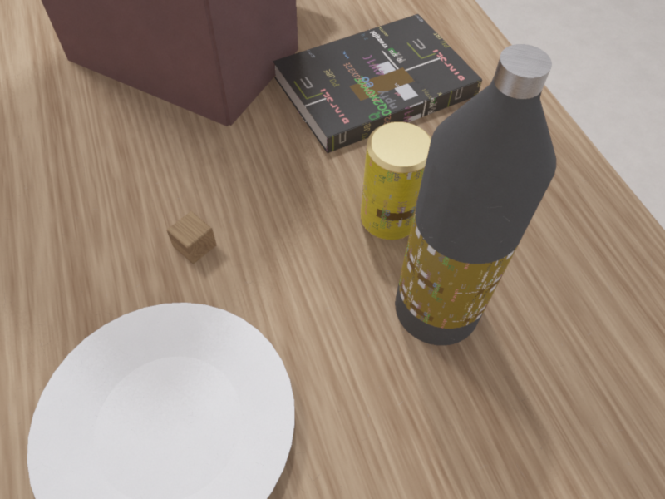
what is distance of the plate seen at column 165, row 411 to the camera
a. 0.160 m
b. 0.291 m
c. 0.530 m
c
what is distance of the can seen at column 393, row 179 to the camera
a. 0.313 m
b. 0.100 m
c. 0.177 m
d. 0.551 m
d
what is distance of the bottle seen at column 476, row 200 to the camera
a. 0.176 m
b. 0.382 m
b
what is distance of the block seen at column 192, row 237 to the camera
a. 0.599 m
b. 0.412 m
a
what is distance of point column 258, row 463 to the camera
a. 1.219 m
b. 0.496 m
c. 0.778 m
b
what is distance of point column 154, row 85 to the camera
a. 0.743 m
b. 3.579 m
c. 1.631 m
a
